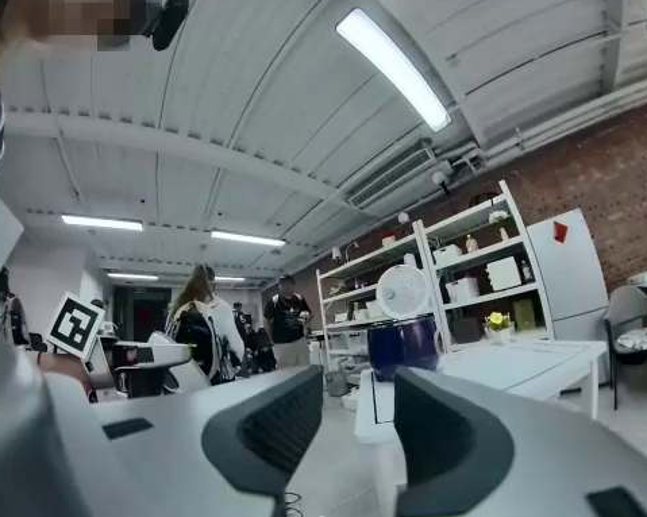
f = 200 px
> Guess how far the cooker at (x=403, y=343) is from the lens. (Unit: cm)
Looks like 60 cm.
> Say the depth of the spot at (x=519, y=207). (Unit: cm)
It's roughly 161 cm from the lens.
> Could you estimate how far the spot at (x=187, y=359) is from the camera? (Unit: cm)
It's roughly 24 cm from the lens.
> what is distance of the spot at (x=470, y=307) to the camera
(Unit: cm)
Around 196 cm.
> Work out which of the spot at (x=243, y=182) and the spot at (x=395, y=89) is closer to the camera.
That's the spot at (x=395, y=89).
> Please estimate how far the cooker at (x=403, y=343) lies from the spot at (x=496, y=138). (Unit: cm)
Around 280 cm, point to point.
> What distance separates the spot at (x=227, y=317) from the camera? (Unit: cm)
116 cm or so.
